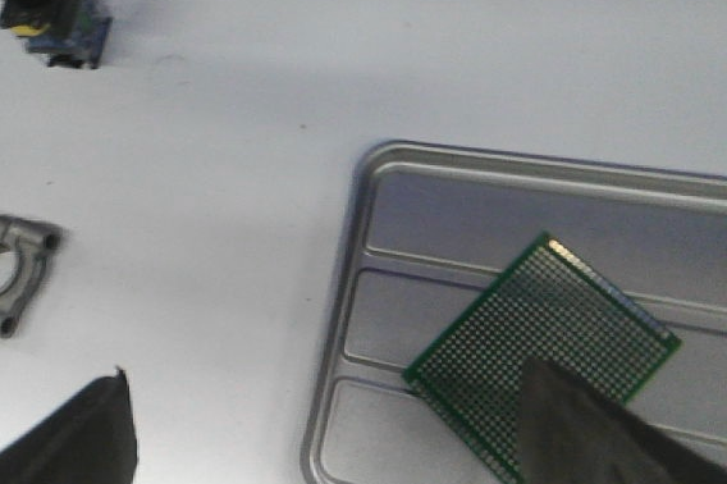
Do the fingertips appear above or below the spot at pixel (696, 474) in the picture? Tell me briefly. The fingertips appear above the spot at pixel (696, 474) in the picture.
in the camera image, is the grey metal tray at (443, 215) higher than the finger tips Yes.
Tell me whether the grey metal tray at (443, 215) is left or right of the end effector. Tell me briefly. Should be right.
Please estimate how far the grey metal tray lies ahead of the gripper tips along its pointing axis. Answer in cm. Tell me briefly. Around 14.8 cm to go.
